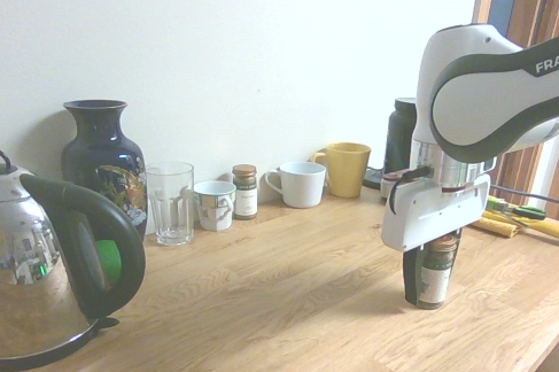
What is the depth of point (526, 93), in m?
0.375
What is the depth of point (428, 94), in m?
0.523
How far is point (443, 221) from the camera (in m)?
0.588
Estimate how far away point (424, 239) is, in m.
0.571
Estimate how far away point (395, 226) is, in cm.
54.0
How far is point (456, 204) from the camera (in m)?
0.598
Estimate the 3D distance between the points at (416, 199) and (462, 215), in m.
0.121
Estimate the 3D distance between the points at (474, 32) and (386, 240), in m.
0.252
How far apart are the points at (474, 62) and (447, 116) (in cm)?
5.1
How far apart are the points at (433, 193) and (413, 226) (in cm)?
4.9
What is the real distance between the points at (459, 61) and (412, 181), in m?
0.159
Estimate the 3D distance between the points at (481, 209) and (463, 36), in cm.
25.4
